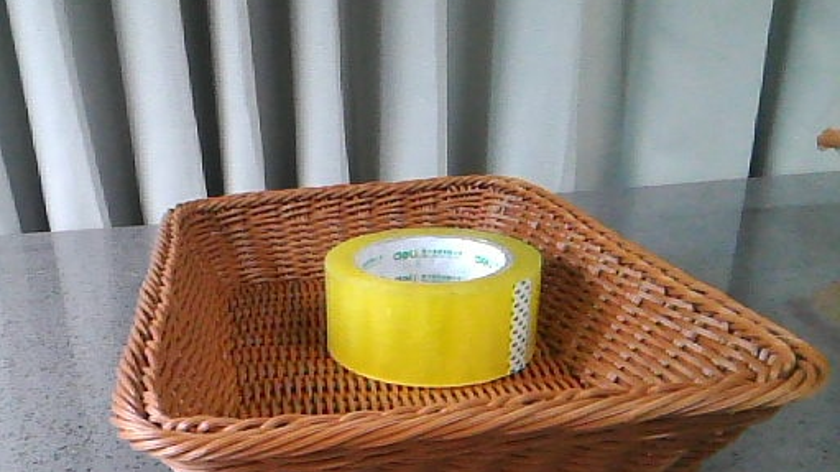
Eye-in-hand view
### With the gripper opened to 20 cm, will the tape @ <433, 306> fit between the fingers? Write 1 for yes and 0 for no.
1

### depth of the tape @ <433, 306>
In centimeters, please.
Looking through the camera, the tape @ <433, 306> is about 37.9 cm away.

